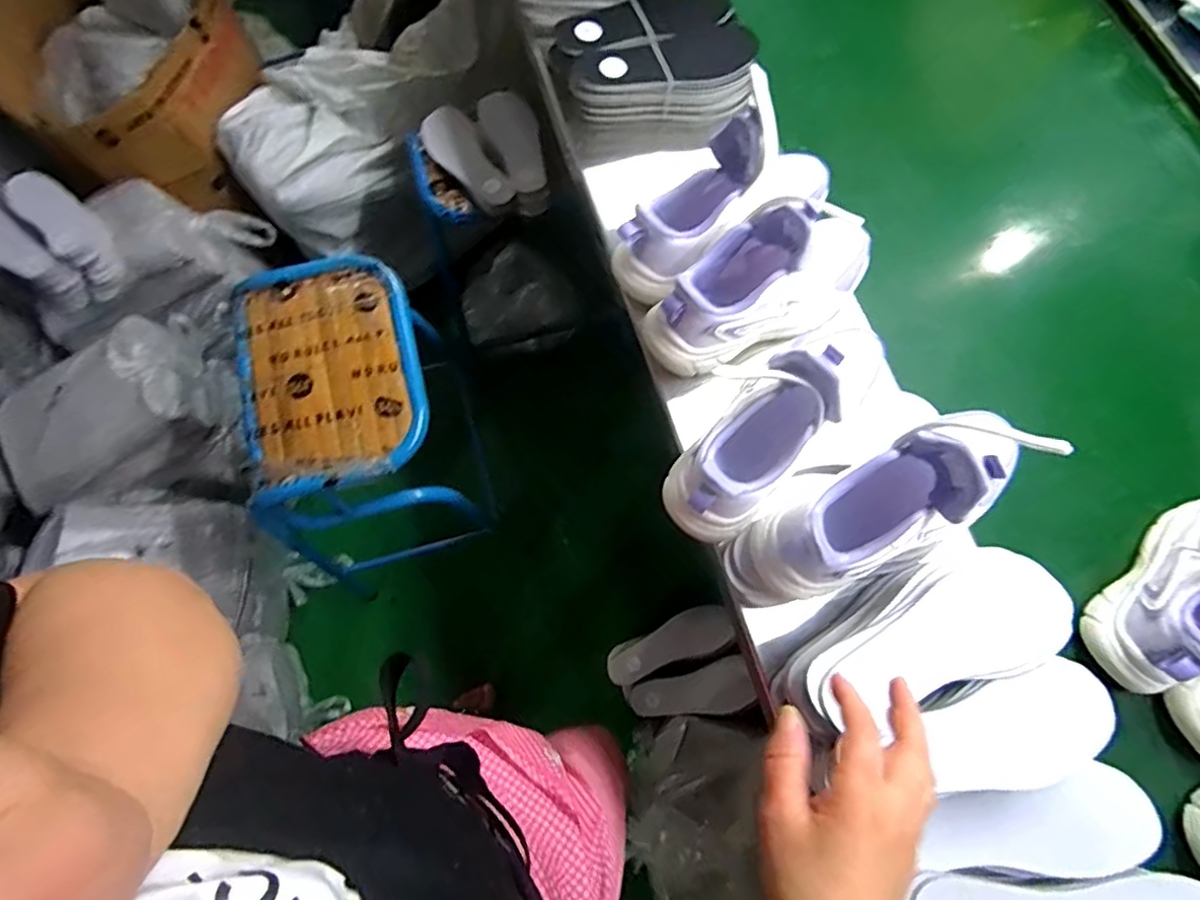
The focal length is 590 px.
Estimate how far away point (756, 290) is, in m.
0.502
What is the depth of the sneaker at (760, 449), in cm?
47.9
